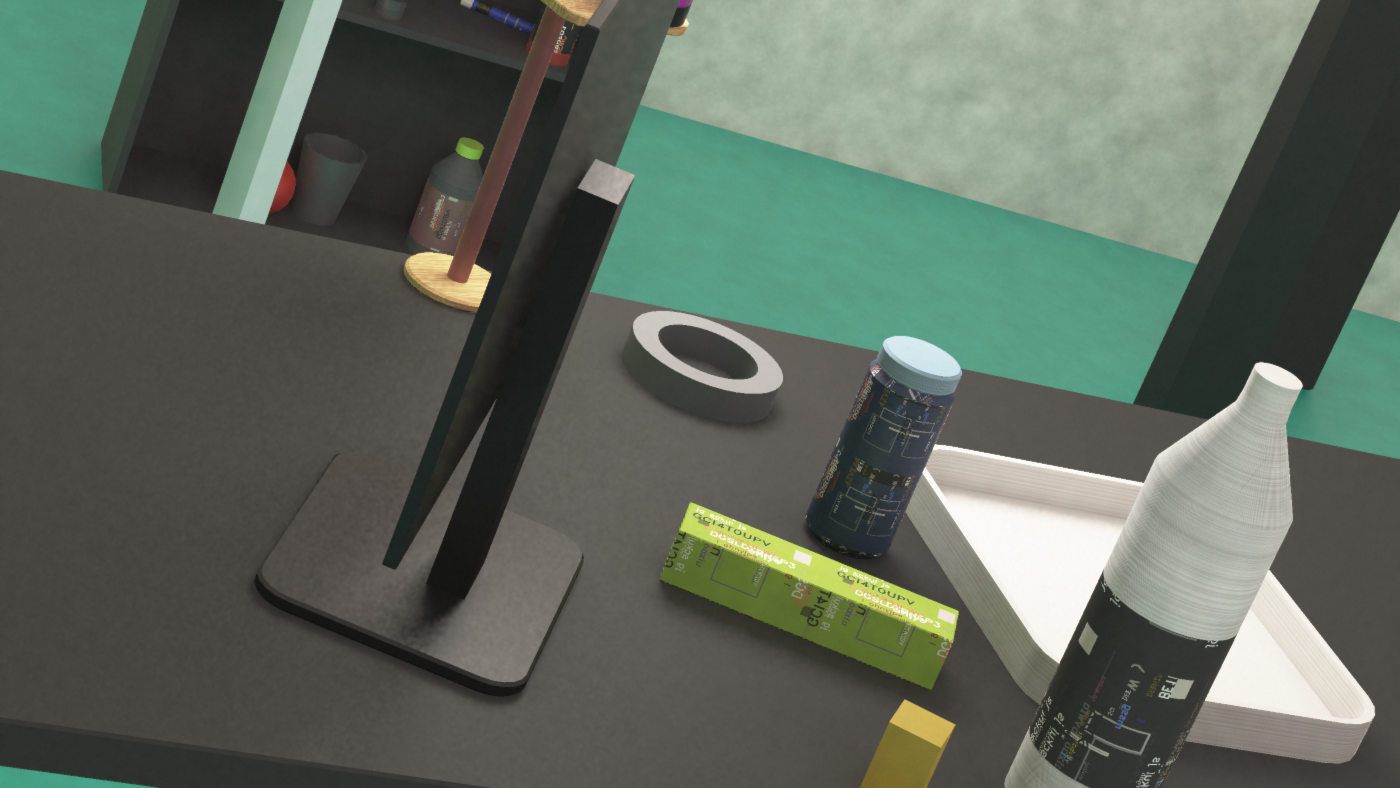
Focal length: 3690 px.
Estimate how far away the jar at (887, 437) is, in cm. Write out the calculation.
Actual size ~ 15.3 cm
Edge pixels: (837, 552), (929, 343)
Size in the image = sqrt((929 - 837)**2 + (552 - 343)**2) = 228 px
Depth = focal length * actual size / size in the image = 3690 * 15.3 / 228 = 247.6 cm
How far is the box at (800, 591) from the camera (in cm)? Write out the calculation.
Actual size ~ 18.6 cm
Edge pixels: (674, 540), (947, 651)
Size in the image = sqrt((947 - 674)**2 + (651 - 540)**2) = 295 px
Depth = focal length * actual size / size in the image = 3690 * 18.6 / 295 = 232.7 cm
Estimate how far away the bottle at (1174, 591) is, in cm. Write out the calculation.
Actual size ~ 8.6 cm
Edge pixels: (1108, 561), (1241, 623)
Size in the image = sqrt((1241 - 1108)**2 + (623 - 561)**2) = 147 px
Depth = focal length * actual size / size in the image = 3690 * 8.6 / 147 = 215.9 cm
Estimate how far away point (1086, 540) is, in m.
2.622
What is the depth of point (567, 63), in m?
4.214
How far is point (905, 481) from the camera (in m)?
2.439
